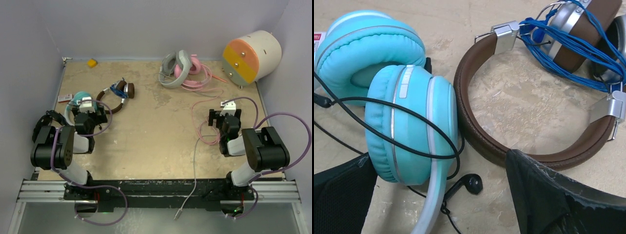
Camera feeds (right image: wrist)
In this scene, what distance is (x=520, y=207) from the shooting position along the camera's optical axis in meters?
0.121

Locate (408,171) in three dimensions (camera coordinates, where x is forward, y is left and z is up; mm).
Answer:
(122, 37, -32)

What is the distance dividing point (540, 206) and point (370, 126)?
0.096 metres

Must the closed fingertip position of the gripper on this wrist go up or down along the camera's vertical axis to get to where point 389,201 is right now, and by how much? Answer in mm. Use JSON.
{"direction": "down", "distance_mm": 42}

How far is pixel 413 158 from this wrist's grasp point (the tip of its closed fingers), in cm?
3.3

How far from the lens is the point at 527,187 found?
0.109 m

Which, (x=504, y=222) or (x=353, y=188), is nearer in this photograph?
(x=353, y=188)

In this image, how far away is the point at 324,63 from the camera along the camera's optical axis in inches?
5.69

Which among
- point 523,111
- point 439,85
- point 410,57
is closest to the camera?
point 439,85

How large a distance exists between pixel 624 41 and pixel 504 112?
0.122m

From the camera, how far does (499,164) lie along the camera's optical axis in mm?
181

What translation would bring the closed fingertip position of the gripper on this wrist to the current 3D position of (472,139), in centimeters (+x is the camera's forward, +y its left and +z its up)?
(3.1, -1.8, 0.7)

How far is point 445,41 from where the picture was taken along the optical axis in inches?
9.97

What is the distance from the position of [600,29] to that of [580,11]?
0.025 meters

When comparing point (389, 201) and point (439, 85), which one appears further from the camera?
point (389, 201)

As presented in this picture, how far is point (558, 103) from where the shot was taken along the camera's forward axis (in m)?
0.228

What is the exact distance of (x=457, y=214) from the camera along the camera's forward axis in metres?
0.167

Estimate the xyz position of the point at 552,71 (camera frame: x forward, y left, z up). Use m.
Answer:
(0.240, -0.092, 0.050)

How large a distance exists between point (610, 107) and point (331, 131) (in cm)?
25.0

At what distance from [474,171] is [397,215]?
0.236ft

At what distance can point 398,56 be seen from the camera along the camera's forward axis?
154 mm

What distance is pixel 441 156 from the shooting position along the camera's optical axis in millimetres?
124

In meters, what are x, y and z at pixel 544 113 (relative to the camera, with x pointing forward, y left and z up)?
(0.220, -0.077, 0.004)

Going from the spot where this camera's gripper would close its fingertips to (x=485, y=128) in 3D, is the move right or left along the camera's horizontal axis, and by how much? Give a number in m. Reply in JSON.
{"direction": "right", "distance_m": 0.031}

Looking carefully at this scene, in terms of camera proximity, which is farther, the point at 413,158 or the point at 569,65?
the point at 569,65

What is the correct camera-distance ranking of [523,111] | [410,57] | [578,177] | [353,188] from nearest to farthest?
[353,188]
[410,57]
[578,177]
[523,111]

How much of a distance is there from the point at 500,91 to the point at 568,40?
7.9 centimetres
